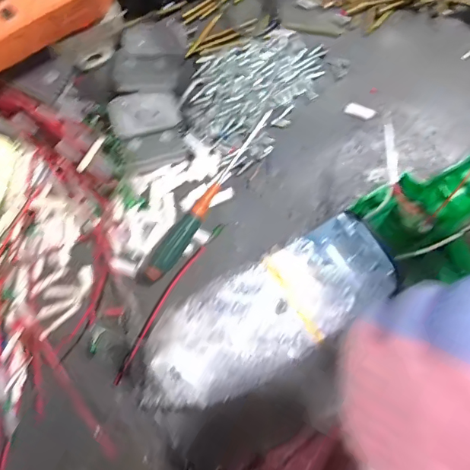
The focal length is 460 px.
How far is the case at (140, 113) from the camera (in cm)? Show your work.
Edges: (109, 121), (179, 104)
True size ≈ 5.2 cm
Apparent size = √((179 − 109)² + (121 − 104)²) = 72 px
Depth = focal length × true size / apparent size = 460 × 5.2 / 72 = 33.2 cm
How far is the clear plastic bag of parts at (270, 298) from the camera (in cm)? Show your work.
Edges: (143, 395), (380, 244)
True size ≈ 17.9 cm
Apparent size = √((380 − 143)² + (395 − 244)²) = 281 px
Depth = focal length × true size / apparent size = 460 × 17.9 / 281 = 29.3 cm
